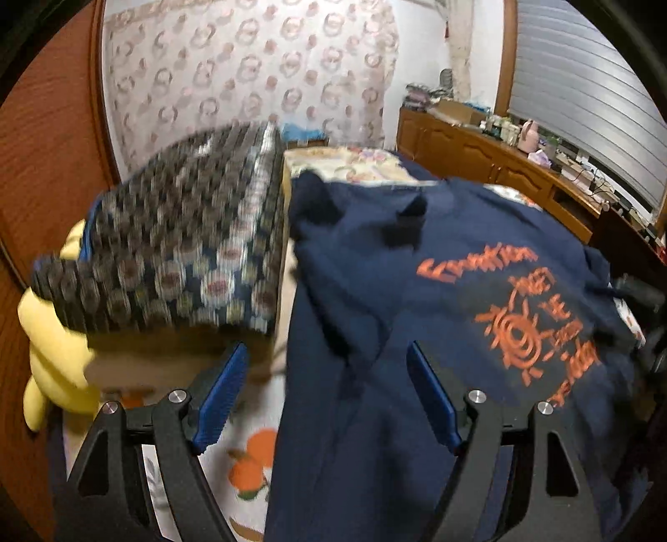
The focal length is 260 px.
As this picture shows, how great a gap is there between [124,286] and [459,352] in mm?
210

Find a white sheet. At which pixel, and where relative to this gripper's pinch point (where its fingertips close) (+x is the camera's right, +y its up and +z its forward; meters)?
[250,458], offset (-0.042, -0.064, -0.017)

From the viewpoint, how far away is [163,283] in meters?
0.101

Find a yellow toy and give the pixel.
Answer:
(54, 350)

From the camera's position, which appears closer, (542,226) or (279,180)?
(279,180)

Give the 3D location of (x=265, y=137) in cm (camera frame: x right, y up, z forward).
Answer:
(-6.9, 16.0, 25.1)

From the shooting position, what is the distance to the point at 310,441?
0.118 m

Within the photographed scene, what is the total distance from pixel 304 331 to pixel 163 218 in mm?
123

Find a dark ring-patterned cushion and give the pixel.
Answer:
(175,258)

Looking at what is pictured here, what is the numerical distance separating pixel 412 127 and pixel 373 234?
215.1 centimetres

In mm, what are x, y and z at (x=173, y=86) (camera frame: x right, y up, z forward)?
(-1087, 1364, 1179)

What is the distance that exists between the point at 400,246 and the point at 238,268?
164mm

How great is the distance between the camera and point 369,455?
0.381 ft

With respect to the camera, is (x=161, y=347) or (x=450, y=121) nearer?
(x=161, y=347)

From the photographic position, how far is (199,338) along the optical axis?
0.116m

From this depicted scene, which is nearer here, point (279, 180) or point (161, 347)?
point (161, 347)

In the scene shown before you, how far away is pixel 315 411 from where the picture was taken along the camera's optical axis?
128mm

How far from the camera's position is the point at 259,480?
0.105 m

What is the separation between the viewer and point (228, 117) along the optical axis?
1.523 meters

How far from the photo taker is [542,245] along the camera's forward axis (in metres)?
0.274
